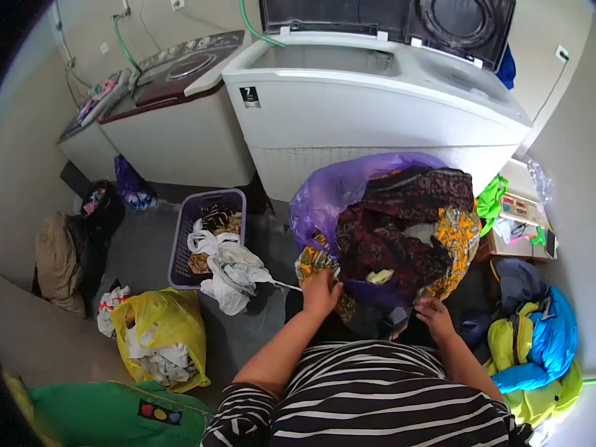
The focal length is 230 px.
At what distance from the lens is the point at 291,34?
27.37 inches

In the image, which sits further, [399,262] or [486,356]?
[486,356]

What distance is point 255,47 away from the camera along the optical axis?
65.5cm

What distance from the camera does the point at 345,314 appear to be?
668 millimetres

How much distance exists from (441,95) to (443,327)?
573 millimetres

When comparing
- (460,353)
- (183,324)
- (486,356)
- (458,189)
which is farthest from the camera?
(183,324)

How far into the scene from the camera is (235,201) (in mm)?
1181

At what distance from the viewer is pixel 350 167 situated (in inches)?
22.34

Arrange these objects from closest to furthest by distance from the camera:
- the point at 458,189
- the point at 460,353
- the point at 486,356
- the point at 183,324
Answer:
the point at 460,353
the point at 458,189
the point at 486,356
the point at 183,324

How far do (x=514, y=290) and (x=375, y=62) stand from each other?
1.186 m

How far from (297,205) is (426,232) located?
0.332 meters

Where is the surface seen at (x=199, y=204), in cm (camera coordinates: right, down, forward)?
(-59.1, -11.7, 127.5)

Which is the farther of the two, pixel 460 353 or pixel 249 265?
pixel 249 265

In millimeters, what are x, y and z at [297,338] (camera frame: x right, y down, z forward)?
(-6, 229, 418)

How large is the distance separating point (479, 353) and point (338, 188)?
2.948 feet

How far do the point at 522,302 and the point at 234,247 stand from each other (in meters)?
1.286

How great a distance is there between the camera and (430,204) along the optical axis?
1.420 ft

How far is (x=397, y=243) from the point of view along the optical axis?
42.8 centimetres

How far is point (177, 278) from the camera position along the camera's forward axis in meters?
1.078

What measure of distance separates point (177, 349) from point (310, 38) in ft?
4.510

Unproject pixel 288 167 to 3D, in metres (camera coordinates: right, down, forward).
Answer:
(-0.037, -0.211, 0.845)

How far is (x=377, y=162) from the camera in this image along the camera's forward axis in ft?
1.759

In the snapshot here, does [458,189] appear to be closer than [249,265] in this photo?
Yes
